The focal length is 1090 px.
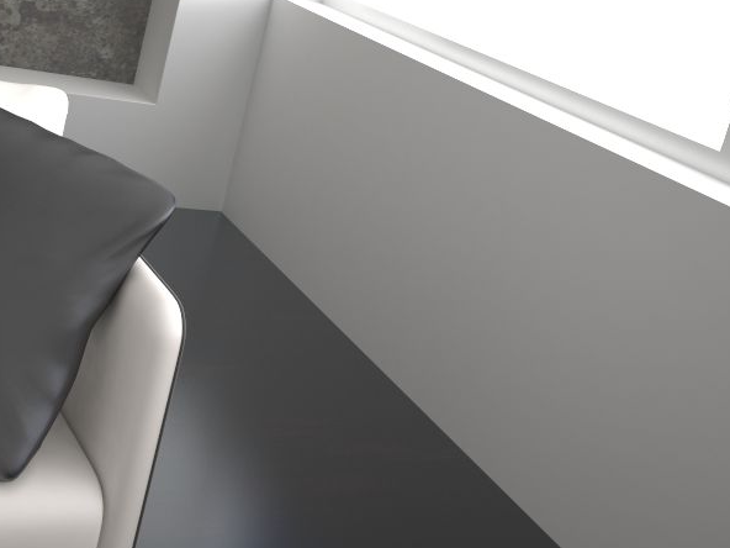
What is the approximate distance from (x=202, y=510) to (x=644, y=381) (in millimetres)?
956

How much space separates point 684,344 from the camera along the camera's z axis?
89.2 inches

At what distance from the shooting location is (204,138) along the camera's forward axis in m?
4.05

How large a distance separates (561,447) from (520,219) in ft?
1.79

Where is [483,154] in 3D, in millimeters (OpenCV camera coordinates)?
(312, -312, 2841)

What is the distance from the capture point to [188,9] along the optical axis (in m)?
3.81

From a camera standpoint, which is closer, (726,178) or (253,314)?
(726,178)

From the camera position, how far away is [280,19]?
388cm

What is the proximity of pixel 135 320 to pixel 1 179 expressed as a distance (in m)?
0.31

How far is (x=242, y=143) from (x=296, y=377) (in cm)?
135

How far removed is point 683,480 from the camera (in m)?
2.27

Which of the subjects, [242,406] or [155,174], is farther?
[155,174]

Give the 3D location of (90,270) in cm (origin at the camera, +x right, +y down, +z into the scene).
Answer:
(-40, -1, 158)

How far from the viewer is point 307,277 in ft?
11.8

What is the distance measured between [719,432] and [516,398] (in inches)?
23.9

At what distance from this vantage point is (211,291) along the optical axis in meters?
3.43

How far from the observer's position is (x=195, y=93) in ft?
13.0

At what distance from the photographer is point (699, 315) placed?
224 centimetres

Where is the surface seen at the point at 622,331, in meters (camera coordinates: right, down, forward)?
(0.56, 0.12, 2.41)

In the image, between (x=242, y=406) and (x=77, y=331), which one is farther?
(x=242, y=406)

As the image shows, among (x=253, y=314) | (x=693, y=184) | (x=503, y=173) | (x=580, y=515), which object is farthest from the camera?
(x=253, y=314)

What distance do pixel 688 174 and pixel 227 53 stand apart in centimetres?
206

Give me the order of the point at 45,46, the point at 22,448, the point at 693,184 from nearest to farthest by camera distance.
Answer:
the point at 22,448, the point at 693,184, the point at 45,46
